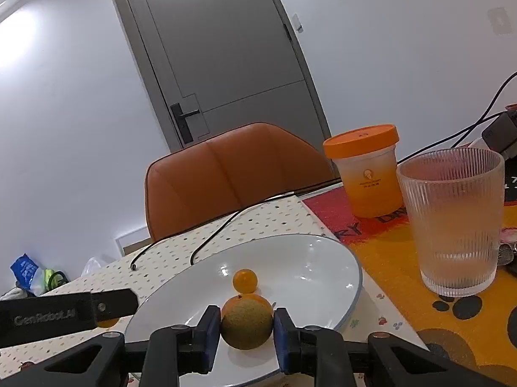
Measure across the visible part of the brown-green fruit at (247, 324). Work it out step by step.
Physical size ≈ 2.2 cm
Edge pixels: (235, 348), (259, 302)
Size in the image = sqrt((259 - 235)^2 + (348 - 302)^2) = 52 px
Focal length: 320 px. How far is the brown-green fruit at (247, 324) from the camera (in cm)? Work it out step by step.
Distance = focal length * physical size / size in the image = 320 * 2.2 / 52 = 13.5 cm
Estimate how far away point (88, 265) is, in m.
1.66
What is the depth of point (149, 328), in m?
0.27
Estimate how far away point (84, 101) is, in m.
1.51
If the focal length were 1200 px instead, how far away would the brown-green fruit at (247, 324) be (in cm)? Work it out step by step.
Distance = focal length * physical size / size in the image = 1200 * 2.2 / 52 = 50.8 cm
